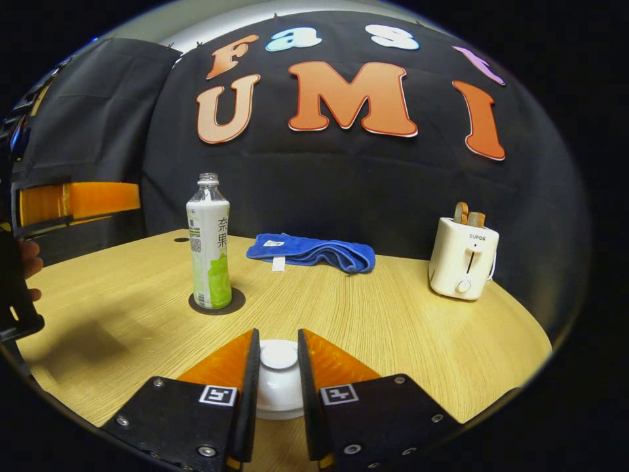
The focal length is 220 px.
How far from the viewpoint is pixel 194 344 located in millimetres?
187

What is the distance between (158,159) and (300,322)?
97.3cm

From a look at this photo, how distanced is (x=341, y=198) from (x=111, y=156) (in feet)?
3.196

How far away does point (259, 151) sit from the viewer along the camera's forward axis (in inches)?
23.04

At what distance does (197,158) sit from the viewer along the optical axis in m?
0.645

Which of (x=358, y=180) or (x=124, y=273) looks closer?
(x=124, y=273)

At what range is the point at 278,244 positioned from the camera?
58.2 cm

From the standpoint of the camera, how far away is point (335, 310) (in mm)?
307

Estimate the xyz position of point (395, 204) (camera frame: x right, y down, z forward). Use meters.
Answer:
(0.220, -0.094, 0.528)

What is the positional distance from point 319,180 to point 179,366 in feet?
1.833

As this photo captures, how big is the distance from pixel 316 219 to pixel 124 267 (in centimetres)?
55.9

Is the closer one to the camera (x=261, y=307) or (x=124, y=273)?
(x=261, y=307)

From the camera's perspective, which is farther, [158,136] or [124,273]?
[158,136]

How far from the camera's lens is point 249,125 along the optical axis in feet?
1.865

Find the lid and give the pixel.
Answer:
[279,356]

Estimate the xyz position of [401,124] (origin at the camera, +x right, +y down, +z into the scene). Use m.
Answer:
(0.250, -0.332, 0.449)

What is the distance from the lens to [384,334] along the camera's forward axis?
9.65 inches

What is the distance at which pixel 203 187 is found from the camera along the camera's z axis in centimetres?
23.6
